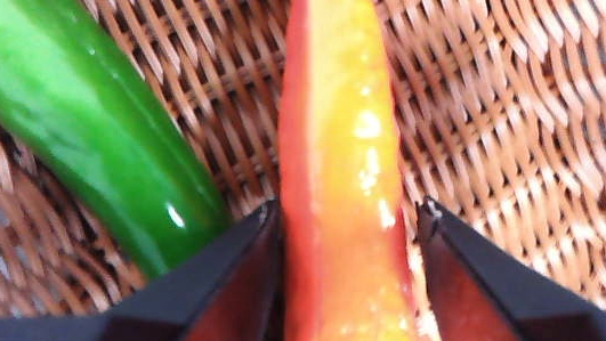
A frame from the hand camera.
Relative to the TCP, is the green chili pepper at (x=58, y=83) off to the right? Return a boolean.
false
